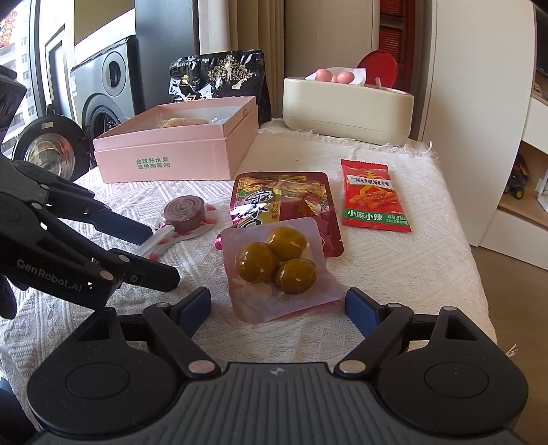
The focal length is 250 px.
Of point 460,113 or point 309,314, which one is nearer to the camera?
point 309,314

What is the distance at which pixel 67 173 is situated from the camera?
967 millimetres

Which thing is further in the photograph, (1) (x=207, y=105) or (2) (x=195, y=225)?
(1) (x=207, y=105)

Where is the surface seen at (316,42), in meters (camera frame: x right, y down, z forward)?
(0.129, -0.626, 0.669)

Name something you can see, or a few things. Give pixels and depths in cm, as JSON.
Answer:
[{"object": "dark red foil snack packet", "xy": [284, 202], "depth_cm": 21.6}, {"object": "white woven tablecloth", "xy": [411, 274], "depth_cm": 17.4}, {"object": "bright red spicy-strip packet", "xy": [373, 195], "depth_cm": 24.5}]

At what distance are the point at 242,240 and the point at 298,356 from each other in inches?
3.68

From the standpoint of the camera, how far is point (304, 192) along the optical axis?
23.9cm

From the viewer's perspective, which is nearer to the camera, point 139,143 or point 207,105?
point 139,143

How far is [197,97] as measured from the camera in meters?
0.472

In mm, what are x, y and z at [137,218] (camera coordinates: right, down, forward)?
(-142, -14, 232)

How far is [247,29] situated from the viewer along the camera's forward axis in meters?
0.509

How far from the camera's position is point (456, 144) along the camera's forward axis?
773 mm

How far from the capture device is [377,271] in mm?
177

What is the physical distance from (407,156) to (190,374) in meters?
0.414

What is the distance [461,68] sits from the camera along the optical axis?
589 millimetres

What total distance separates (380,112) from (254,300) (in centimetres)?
37.1

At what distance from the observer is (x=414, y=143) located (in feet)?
1.359
